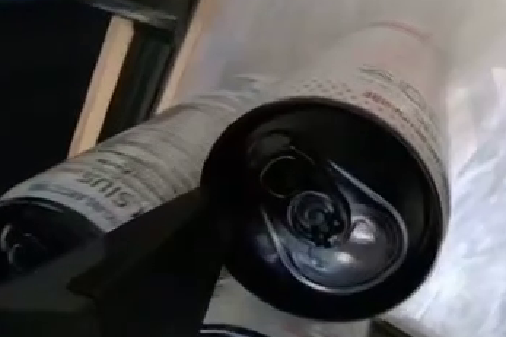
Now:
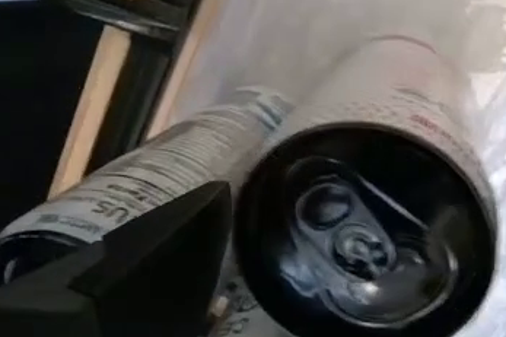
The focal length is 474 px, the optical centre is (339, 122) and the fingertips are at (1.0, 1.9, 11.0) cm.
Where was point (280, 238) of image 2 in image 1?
[244, 205]
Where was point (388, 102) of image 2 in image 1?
[347, 81]
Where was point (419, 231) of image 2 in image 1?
[372, 202]
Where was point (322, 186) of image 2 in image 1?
[282, 157]
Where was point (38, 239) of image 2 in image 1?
[28, 205]
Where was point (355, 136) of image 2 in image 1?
[312, 111]
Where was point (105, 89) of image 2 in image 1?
[112, 77]
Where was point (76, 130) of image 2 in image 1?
[86, 114]
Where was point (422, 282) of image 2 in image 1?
[375, 251]
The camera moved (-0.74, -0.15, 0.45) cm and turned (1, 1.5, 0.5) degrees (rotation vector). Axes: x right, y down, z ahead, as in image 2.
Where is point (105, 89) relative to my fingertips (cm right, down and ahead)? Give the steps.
Same point in image 1: (112, 77)
Lens distortion: small
Without the rotation = (112, 77) rotated by (-1, -1.5, -0.5) degrees = (97, 87)
Parallax in x = 97 − 105 = -8 px, too small to triangulate
Depth ≈ 24.9 cm
Right of the camera = (x − centre x) × depth / focal length = (105 − 339) × 24.9 / 474 = -12.3 cm
Down from the camera = (y − centre y) × depth / focal length = (89 − 122) × 24.9 / 474 = -1.7 cm
Offset = (right, down, depth) − fingertips = (-12.3, -1.7, 24.9) − (1.0, 1.9, 11.0) = (-13.3, -3.6, 13.9) cm
Between the fingers? no
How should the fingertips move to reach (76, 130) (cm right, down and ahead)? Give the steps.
Same point in image 1: (86, 114)
Lens distortion: small
Without the rotation = (86, 114) rotated by (-1, -1.5, -0.5) degrees = (70, 125)
Parallax in x = 70 − 76 = -6 px, too small to triangulate
Depth ≈ 26.5 cm
Right of the camera ≈ -14.9 cm
Down from the camera ≈ 0.5 cm
Offset = (right, down, depth) − fingertips = (-14.9, 0.5, 26.5) − (1.0, 1.9, 11.0) = (-15.9, -1.4, 15.5) cm
Between the fingers? no
